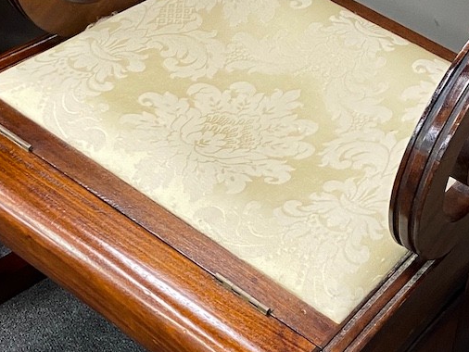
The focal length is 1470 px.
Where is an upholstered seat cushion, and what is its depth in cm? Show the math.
Pixel: (245, 120)
Opposite edges: (58, 43), (391, 183)
Span in pixels = √((391 - 58)² + (183 - 43)²) = 361 px
Actual span ≈ 39.5 cm
Depth = focal length × actual span / span in pixels = 1470 × 39.5 / 361 = 160.8 cm
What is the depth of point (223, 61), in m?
1.678
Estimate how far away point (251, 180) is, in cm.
153.7
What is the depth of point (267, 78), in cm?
166.1
